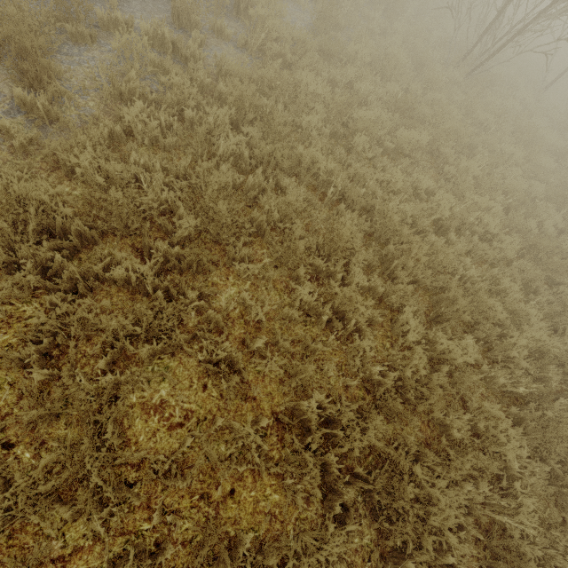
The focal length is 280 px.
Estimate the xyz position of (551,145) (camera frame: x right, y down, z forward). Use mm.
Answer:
(8671, -4501, 9203)

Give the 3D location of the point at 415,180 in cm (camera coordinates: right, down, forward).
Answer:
(268, -210, 577)

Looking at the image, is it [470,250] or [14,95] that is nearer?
[14,95]

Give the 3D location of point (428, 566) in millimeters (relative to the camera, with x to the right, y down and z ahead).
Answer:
(1476, 2893, 2906)

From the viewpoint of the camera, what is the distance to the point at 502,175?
7305 millimetres

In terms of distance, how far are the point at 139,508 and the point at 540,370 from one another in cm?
570

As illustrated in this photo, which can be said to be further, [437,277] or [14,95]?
[437,277]

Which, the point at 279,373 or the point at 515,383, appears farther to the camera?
the point at 515,383

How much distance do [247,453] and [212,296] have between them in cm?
172

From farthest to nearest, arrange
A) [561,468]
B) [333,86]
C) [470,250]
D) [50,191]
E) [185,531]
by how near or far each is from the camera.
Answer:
[333,86] → [470,250] → [561,468] → [50,191] → [185,531]

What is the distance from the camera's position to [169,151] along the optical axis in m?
4.26

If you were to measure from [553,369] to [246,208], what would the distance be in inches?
209

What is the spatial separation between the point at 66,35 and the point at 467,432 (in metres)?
8.01

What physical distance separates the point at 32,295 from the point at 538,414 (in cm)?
617

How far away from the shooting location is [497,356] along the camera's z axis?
4441 millimetres

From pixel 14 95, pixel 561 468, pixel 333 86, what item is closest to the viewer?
pixel 14 95

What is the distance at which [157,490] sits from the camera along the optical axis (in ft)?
8.11

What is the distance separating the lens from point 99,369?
273 cm

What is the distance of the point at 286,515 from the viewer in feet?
8.68

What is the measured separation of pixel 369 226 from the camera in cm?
479

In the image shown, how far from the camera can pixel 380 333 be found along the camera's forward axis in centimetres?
404

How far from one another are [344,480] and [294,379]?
1.03 m

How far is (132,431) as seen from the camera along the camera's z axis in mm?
2598
